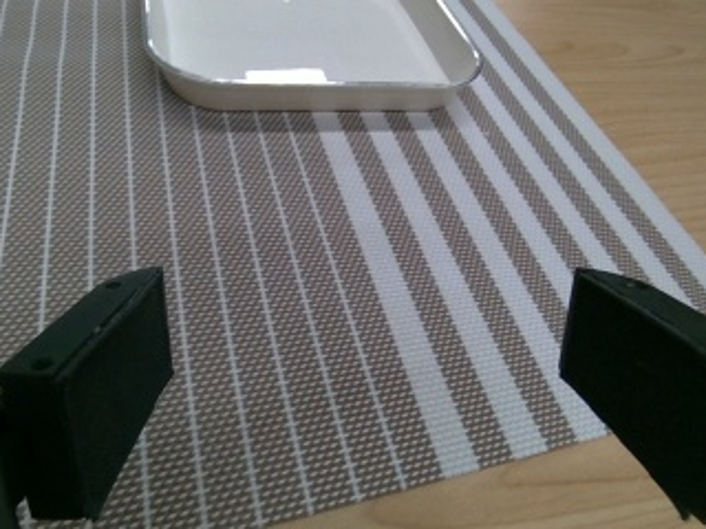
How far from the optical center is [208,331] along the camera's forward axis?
0.457 ft

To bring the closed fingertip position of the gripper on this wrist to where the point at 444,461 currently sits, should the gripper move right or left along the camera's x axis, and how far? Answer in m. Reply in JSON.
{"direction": "right", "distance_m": 0.022}

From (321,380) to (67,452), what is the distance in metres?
0.083

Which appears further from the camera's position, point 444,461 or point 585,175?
point 585,175

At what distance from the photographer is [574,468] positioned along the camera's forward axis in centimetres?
14.1

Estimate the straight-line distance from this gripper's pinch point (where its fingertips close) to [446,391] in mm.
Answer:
50

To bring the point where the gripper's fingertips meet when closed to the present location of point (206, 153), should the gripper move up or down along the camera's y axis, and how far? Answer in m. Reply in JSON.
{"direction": "up", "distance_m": 0.050}

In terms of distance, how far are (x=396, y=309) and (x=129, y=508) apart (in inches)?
3.67

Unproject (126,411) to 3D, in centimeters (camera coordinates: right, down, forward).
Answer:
(-3.6, 2.4, 7.5)

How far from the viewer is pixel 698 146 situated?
0.864 feet

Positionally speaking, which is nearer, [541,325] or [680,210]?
[541,325]

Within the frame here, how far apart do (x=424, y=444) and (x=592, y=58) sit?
27.2cm

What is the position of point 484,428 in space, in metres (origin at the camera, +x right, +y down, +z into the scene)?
(0.038, 0.048, 0.141)

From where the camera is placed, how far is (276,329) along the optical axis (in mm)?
144

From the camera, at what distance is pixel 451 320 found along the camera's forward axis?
161 millimetres

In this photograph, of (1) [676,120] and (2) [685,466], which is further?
(1) [676,120]

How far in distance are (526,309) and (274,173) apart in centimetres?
10.4

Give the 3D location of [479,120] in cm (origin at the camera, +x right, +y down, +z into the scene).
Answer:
(6.0, -6.9, 23.3)

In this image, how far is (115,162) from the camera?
16.9 centimetres

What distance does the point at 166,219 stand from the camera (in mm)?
159

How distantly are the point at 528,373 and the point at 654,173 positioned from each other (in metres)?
0.146

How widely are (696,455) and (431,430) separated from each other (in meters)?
0.075

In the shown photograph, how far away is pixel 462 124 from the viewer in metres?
0.227

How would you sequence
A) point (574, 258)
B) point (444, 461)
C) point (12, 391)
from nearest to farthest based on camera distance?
1. point (12, 391)
2. point (444, 461)
3. point (574, 258)

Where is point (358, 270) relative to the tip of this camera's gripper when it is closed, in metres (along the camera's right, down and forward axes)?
(-0.001, -0.006, 0.050)

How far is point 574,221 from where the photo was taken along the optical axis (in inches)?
8.05

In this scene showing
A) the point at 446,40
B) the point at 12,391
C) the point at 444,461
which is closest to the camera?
the point at 12,391
